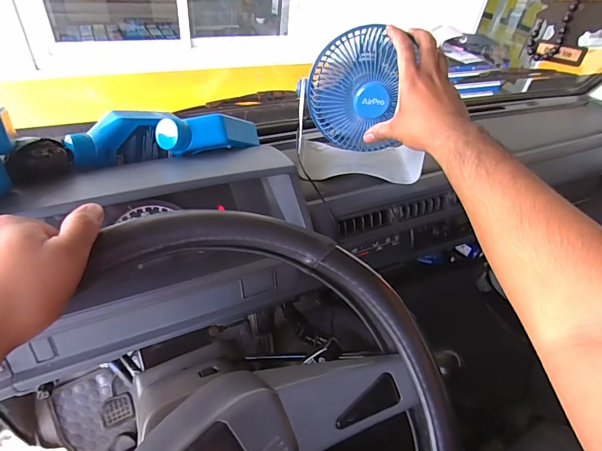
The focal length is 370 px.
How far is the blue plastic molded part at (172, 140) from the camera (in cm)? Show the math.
Edge pixels: (66, 146), (249, 121)
True size ≈ 24.9 cm
Size in the image = √((249 − 66)² + (146 − 121)²) = 185 px
Depth = focal length × true size ÷ size in the image = 370 × 24.9 ÷ 185 = 49.8 cm
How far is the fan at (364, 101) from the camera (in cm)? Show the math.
Edge pixels: (371, 24), (371, 176)
True size ≈ 22.7 cm
Size in the image = 176 − 24 = 152 px
Depth = focal length × true size ÷ size in the image = 370 × 22.7 ÷ 152 = 55.3 cm
